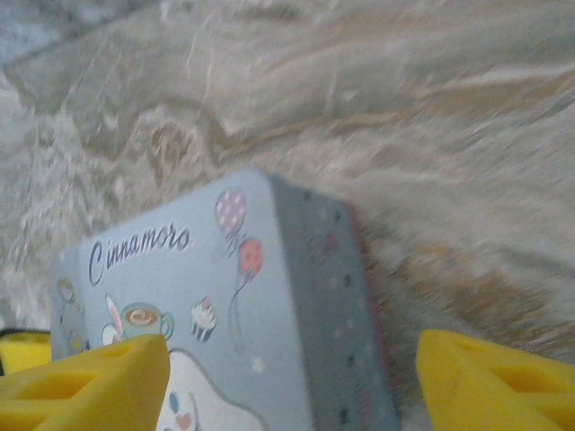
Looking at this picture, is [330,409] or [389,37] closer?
[330,409]

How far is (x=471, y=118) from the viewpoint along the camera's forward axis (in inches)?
6.20

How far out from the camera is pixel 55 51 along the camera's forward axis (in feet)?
1.373

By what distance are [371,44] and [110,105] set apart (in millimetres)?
261

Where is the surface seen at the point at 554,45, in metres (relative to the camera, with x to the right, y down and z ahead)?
(0.109, -0.070, 0.143)

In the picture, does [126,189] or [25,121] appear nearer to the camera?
[126,189]

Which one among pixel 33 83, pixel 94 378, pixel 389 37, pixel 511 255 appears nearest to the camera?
pixel 94 378

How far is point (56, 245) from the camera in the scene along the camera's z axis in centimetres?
37.2

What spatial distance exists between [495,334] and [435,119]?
0.325 ft

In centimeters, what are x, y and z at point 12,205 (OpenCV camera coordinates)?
(-36.0, -1.4, 45.2)

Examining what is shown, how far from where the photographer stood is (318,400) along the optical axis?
0.110 m

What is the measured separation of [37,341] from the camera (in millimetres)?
220

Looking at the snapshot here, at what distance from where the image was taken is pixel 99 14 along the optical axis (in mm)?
355

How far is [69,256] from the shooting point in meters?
0.195

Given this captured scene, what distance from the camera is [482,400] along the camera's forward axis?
6.5 centimetres

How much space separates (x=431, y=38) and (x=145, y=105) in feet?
0.770

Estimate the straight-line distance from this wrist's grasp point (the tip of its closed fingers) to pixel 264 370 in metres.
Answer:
0.029

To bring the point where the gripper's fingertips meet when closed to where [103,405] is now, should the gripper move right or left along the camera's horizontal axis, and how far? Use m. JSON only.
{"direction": "left", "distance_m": 0.035}

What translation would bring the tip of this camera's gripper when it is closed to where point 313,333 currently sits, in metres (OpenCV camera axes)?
(0.007, 0.004, 0.024)

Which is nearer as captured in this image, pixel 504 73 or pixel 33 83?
pixel 504 73

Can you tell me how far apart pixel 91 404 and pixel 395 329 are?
0.456 ft

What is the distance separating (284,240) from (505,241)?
0.097 metres

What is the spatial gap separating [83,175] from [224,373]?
0.309 metres

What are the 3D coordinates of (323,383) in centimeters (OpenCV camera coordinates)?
(1.2, 5.5, 11.5)

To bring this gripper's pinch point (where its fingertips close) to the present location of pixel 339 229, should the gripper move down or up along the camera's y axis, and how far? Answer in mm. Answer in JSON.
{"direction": "up", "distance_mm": 29}

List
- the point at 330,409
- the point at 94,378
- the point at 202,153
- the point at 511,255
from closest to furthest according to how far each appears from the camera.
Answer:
the point at 94,378, the point at 330,409, the point at 511,255, the point at 202,153

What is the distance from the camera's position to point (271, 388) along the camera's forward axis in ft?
0.372
